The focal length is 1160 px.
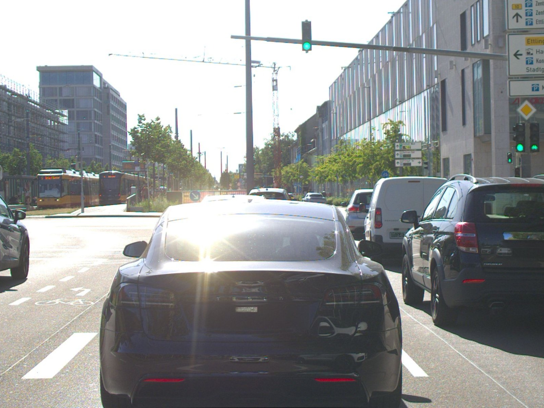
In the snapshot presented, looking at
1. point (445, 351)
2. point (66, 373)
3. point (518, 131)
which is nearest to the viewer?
point (66, 373)

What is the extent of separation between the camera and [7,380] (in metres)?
9.56

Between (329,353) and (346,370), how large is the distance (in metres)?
0.15

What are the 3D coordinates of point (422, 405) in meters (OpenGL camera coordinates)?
(1.08, -1.44, -8.39)

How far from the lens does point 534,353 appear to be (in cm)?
1118

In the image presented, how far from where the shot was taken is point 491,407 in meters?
8.31

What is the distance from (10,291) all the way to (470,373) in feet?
31.1

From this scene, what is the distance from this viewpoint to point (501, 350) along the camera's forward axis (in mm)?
11348

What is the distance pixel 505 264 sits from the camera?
12158mm

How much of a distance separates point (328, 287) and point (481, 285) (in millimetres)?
5656

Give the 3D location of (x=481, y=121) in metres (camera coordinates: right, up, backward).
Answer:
(13.14, 5.15, -72.95)

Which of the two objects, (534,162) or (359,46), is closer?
(359,46)

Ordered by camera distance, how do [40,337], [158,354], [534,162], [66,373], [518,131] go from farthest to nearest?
[534,162], [518,131], [40,337], [66,373], [158,354]

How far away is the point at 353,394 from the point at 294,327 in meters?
0.52

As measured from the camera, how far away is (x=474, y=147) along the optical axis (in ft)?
248

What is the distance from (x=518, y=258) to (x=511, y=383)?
9.72 feet

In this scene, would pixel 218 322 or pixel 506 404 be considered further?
pixel 506 404

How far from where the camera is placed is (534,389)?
359 inches

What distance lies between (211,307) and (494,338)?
6.36 m

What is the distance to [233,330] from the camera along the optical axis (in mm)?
6810

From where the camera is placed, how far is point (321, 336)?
671cm

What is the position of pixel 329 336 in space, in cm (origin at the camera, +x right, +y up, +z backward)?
(33, -76, -670)

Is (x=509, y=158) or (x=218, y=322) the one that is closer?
(x=218, y=322)
